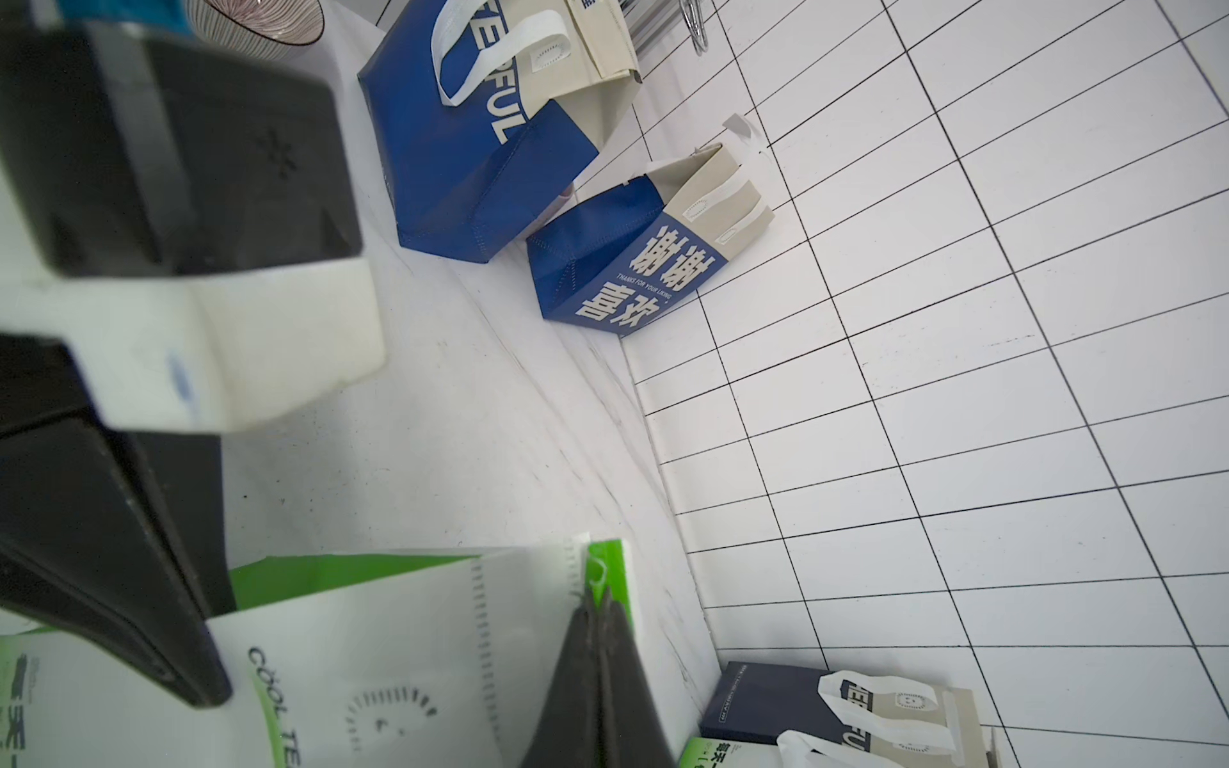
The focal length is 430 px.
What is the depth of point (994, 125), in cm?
46.0
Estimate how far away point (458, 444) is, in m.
0.404
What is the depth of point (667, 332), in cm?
68.8
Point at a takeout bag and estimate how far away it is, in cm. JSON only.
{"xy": [501, 86], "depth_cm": 33.6}
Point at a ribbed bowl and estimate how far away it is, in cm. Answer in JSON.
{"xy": [271, 30], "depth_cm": 35.0}
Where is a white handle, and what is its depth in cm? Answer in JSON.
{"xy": [544, 27], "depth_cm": 32.3}
